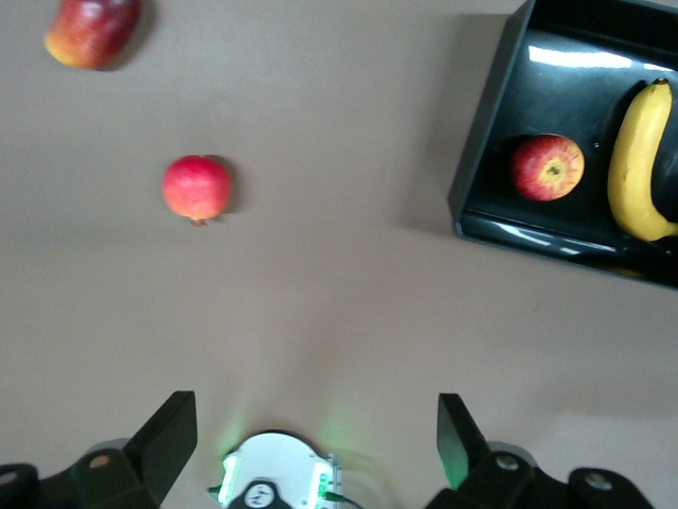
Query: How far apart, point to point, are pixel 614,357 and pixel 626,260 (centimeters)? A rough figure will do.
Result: About 16 centimeters
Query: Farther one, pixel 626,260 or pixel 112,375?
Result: Pixel 112,375
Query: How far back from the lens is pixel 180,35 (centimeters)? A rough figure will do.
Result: About 47 centimeters
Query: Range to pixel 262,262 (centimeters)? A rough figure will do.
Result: About 58 centimeters
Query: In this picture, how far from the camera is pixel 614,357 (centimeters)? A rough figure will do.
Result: About 59 centimeters
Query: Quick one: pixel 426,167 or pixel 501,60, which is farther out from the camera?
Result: Pixel 426,167
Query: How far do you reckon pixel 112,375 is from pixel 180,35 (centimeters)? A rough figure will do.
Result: About 54 centimeters
